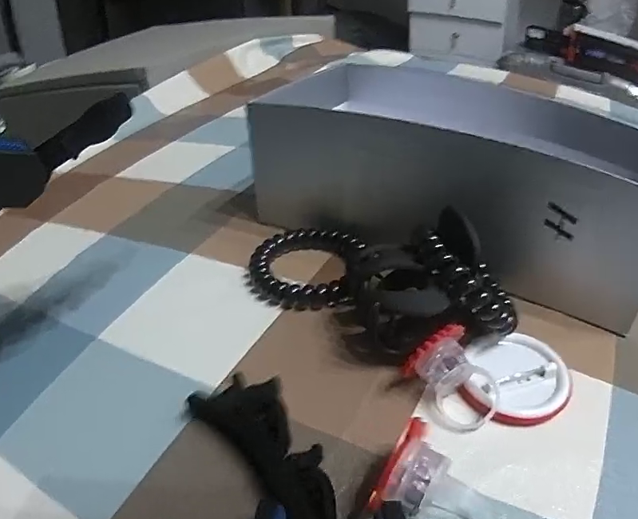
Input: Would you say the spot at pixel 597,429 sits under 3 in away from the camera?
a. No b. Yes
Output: a
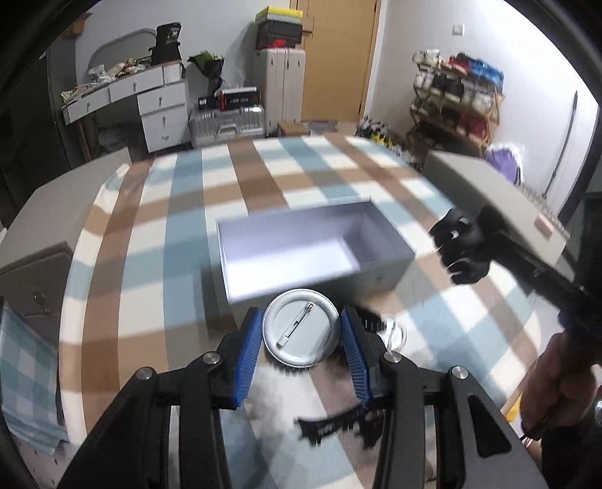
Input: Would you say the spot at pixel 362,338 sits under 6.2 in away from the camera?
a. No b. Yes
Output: b
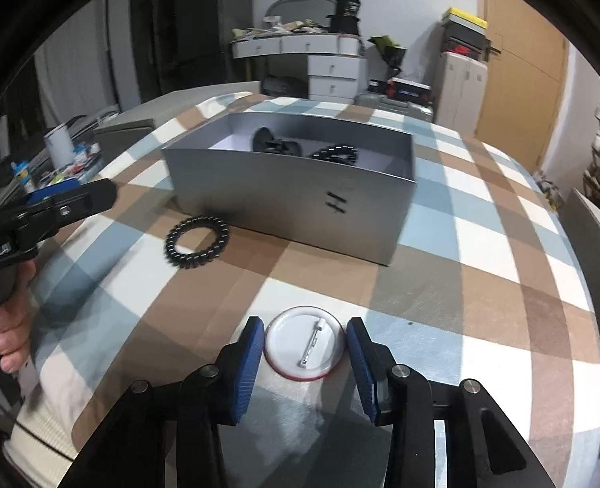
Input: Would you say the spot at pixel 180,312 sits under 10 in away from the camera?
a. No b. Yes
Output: b
